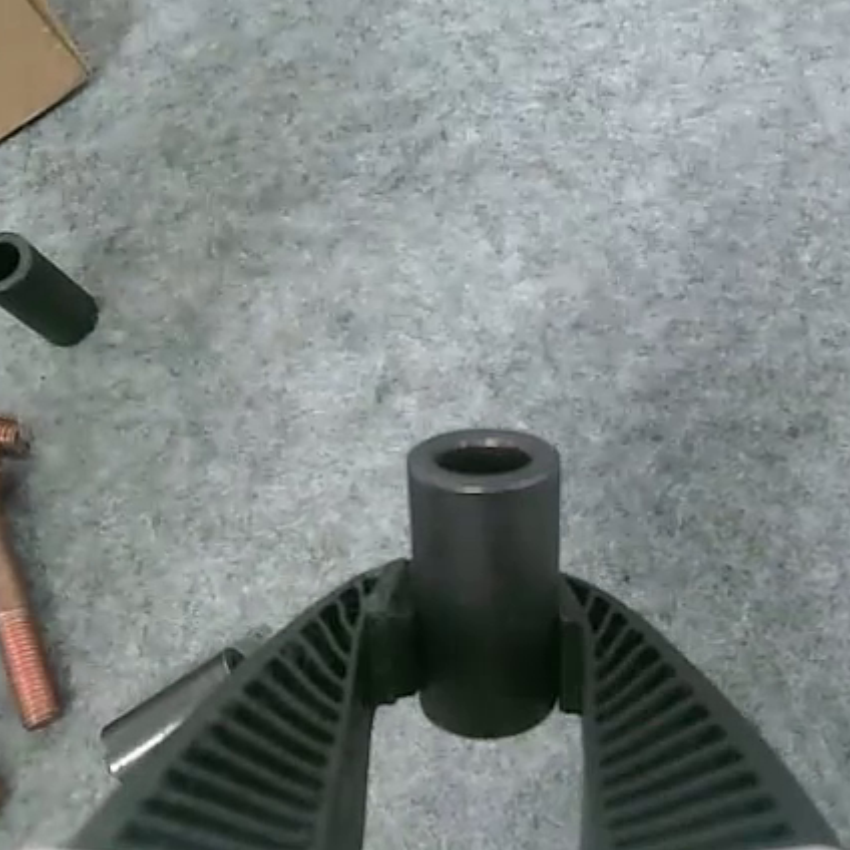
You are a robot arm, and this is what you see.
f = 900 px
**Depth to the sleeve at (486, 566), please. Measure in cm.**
Approximately 11.1 centimetres.

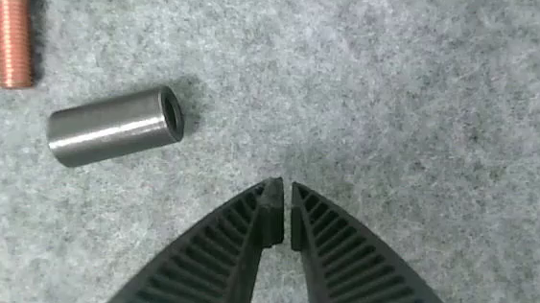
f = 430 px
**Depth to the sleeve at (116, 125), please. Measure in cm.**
Approximately 12.5 centimetres.

